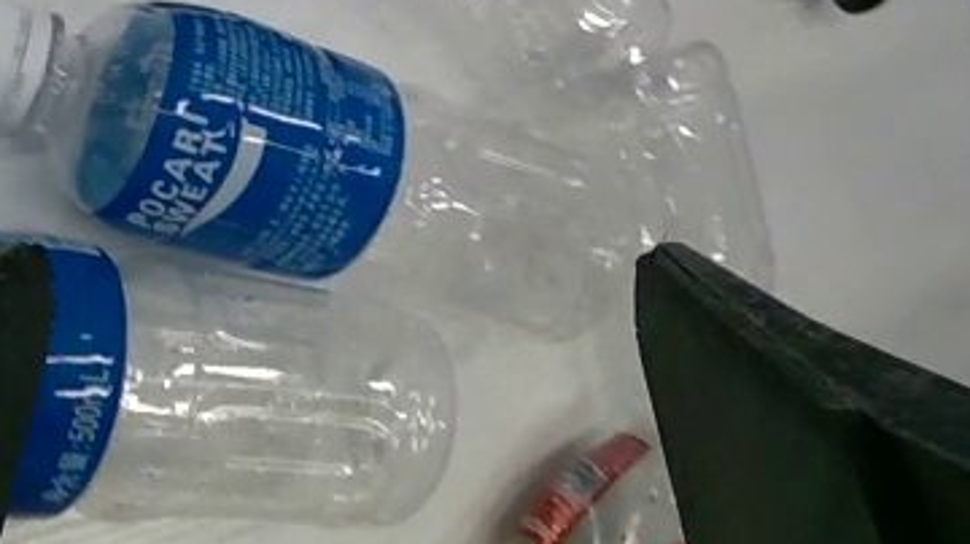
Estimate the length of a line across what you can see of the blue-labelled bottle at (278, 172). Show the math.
Actual size ≈ 6.0 cm
Endpoints: (249, 267), (319, 46)
Size in the image = √((319 - 249)² + (267 - 46)²) = 232 px
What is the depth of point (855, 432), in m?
0.083
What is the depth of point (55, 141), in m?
0.255
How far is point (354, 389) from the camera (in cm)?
33.0
